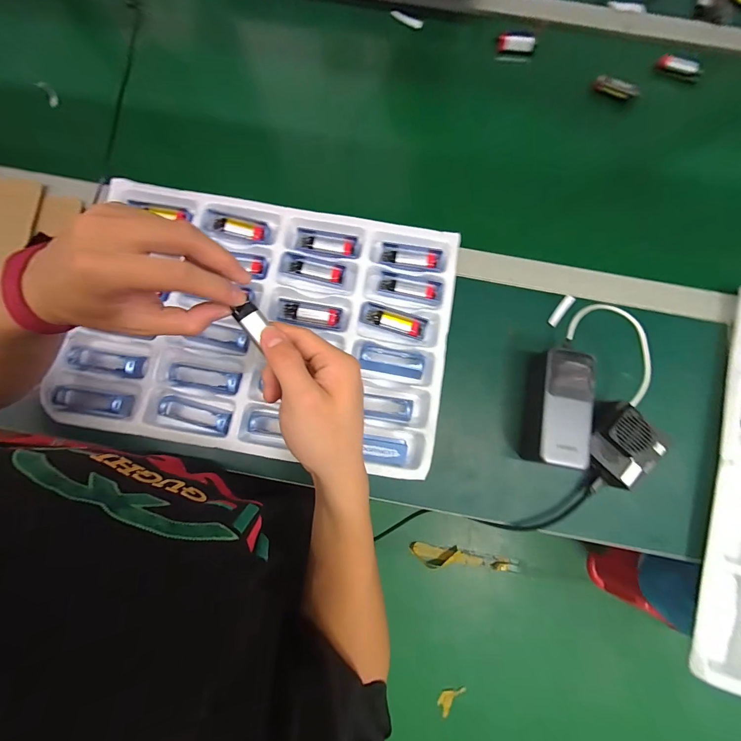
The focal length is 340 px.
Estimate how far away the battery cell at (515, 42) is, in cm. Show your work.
Endpoints: (496, 42), (535, 45)
True size ≈ 6.2 cm
Size in the image = sqrt((535 - 496)^2 + (45 - 42)^2) = 39 px
Depth = focal length * true size / size in the image = 340 * 6.2 / 39 = 54.1 cm
